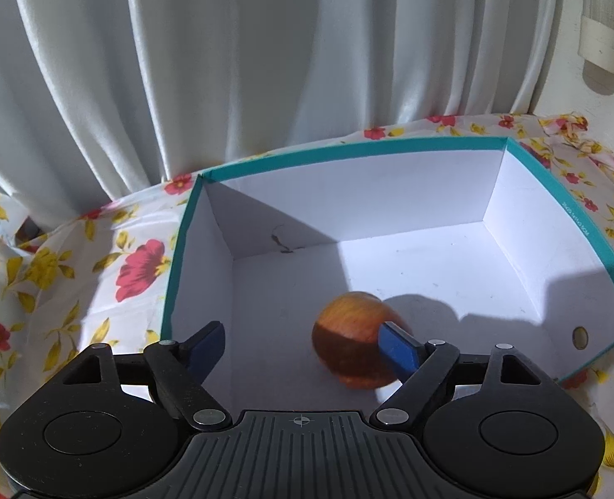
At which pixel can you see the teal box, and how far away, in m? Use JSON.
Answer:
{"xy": [557, 185], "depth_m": 0.185}

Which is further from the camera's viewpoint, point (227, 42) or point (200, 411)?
point (227, 42)

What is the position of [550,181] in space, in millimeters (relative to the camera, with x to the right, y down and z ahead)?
(200, -56, 192)

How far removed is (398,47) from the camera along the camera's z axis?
36.5 centimetres

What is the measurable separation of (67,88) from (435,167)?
0.40 meters

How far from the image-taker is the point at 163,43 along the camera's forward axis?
0.26 m

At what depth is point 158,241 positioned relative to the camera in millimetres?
345

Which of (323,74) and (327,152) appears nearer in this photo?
(327,152)

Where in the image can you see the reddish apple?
(356, 343)

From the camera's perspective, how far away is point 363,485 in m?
0.04

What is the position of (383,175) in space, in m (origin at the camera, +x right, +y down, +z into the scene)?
(0.066, -0.063, 0.256)

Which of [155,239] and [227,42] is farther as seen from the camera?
[155,239]

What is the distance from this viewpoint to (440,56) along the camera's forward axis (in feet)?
1.24

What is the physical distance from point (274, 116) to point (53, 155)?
0.34m

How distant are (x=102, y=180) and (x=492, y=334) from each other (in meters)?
0.49

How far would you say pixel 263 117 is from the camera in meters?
0.40

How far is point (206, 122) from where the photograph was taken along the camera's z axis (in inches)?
14.38

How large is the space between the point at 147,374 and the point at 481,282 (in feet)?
0.92

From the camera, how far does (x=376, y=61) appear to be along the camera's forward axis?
0.38 m
